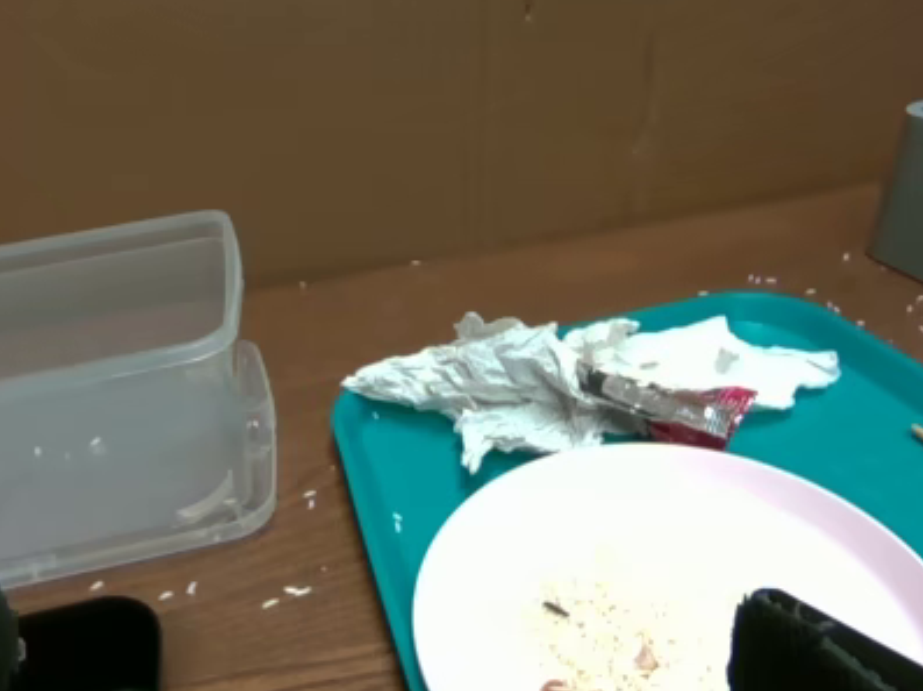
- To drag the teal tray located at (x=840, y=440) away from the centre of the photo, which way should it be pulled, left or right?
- right
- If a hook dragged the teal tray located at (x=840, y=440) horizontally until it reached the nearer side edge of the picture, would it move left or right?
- right
